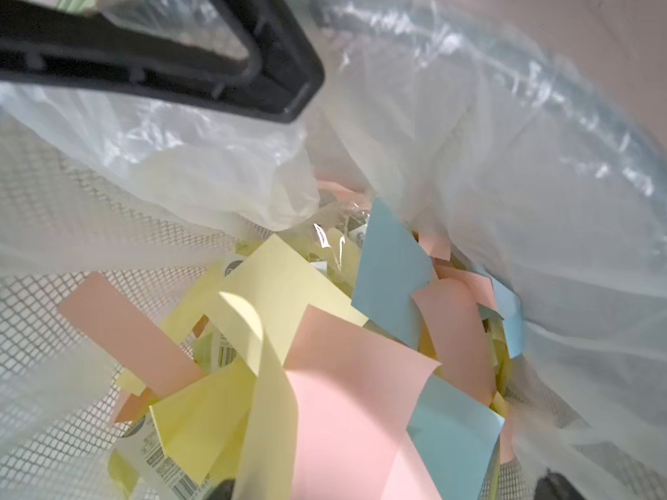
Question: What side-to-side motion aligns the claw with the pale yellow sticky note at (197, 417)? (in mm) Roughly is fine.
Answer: 81 to the left

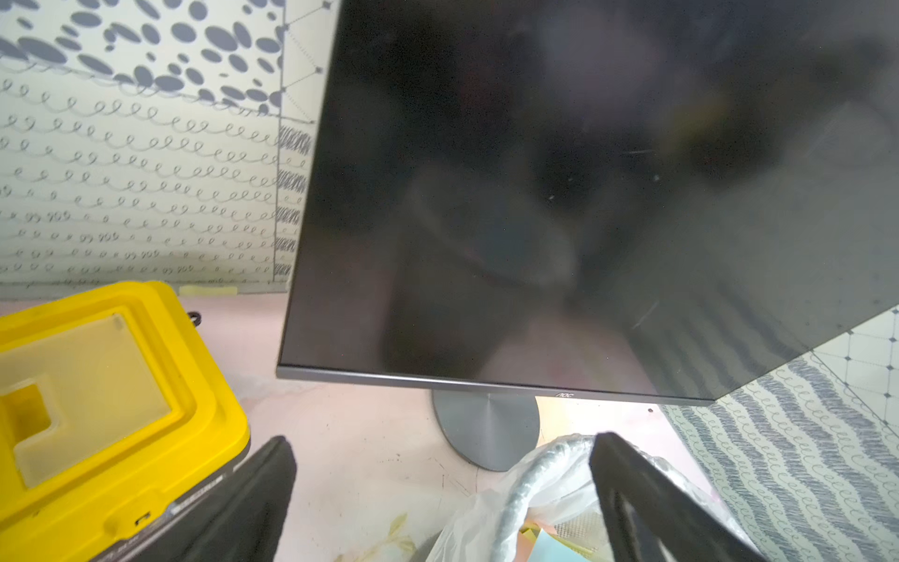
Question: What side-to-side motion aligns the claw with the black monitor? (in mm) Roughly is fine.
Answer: 95 to the right

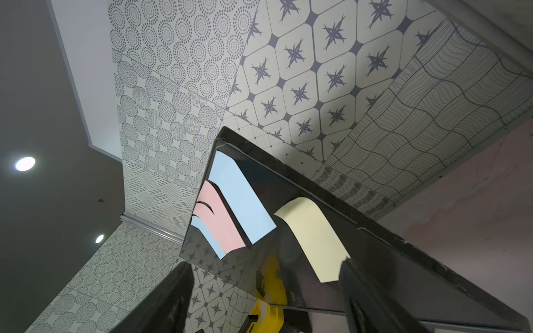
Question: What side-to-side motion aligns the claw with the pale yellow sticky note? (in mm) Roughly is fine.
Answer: 33 to the right

